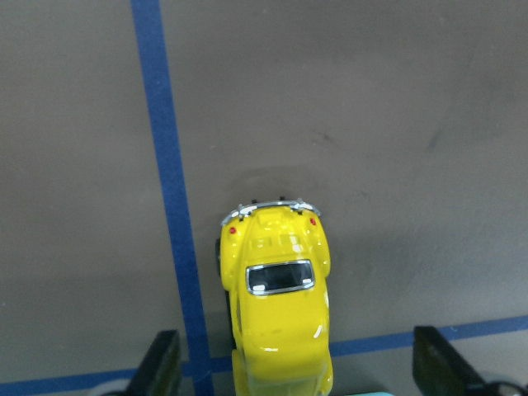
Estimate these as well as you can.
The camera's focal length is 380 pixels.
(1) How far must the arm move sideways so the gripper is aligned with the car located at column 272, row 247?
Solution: About 0.9 centimetres left, I think.
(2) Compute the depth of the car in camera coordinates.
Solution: 15.0 centimetres, roughly.
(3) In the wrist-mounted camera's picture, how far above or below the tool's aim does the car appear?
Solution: Around 3.9 centimetres up, I think.
